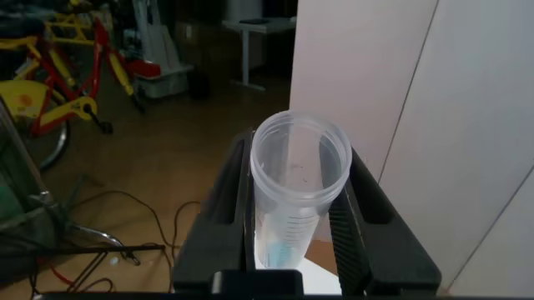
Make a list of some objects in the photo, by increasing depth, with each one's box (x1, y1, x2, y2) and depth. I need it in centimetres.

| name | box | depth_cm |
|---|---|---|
| white table | [254, 248, 341, 295] | 43.5 |
| black cable | [0, 232, 48, 299] | 117.7 |
| black cable | [66, 252, 108, 292] | 125.6 |
| red and yellow bicycle | [0, 14, 144, 170] | 169.2 |
| white table | [223, 18, 296, 91] | 291.4 |

